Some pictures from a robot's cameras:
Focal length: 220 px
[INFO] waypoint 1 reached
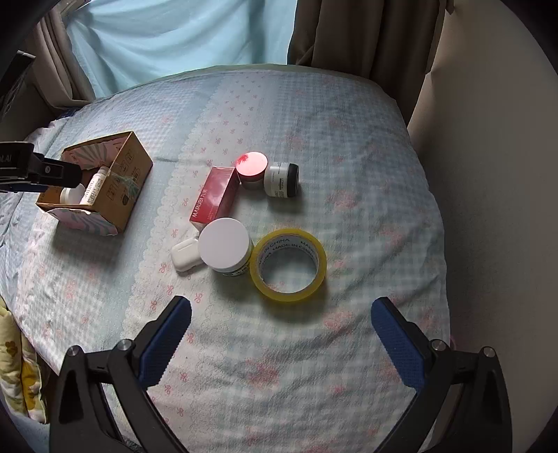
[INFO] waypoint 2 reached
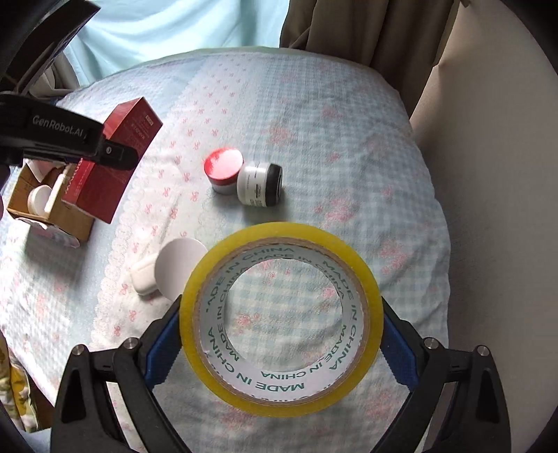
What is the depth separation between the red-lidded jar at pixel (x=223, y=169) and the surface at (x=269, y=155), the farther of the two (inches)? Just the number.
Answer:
2.0
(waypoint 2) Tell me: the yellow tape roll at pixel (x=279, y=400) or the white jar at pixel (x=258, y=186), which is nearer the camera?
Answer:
yellow tape roll
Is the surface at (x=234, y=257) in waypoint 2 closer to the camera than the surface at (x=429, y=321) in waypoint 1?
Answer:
Yep.
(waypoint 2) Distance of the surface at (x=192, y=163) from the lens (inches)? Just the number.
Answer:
11.9
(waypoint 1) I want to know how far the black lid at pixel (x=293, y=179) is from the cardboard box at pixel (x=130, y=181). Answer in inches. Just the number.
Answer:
12.1
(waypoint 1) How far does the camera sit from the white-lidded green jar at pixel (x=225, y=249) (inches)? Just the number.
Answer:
10.4
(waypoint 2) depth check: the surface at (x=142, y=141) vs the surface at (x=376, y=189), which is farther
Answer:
surface at (x=376, y=189)
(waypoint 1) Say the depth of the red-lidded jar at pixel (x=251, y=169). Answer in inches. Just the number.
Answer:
12.9
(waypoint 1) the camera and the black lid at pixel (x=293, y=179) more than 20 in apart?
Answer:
Nope.
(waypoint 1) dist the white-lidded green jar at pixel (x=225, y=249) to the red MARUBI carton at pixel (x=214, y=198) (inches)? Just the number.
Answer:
3.5
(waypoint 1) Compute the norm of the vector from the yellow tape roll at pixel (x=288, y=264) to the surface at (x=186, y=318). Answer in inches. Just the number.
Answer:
8.3
